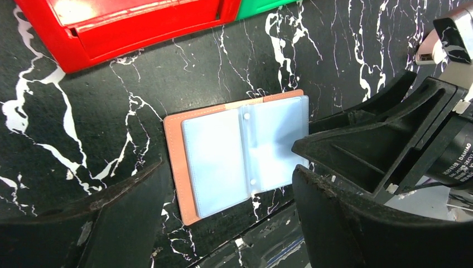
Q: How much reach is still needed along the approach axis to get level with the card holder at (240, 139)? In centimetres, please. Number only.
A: 6.3
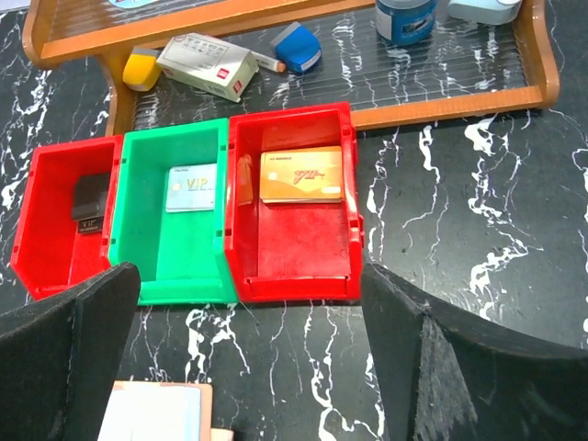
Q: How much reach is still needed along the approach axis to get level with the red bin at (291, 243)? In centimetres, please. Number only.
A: 17.6
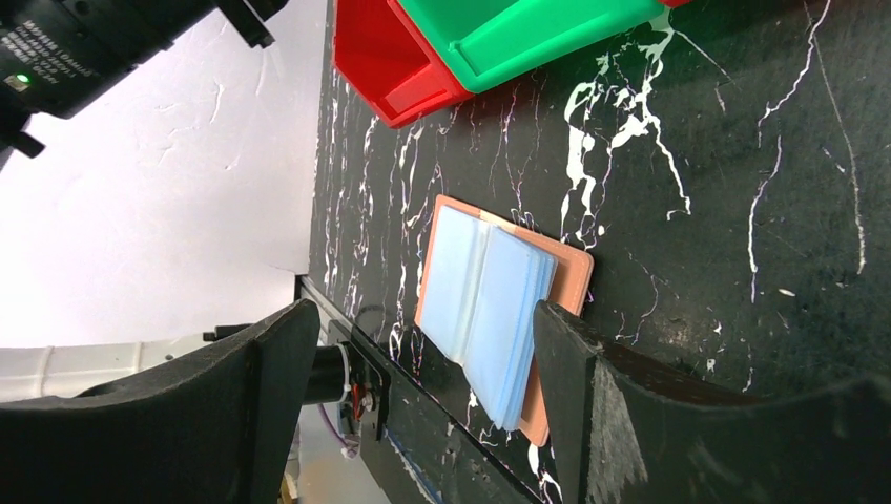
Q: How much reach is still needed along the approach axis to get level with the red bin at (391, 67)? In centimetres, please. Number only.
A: 25.7
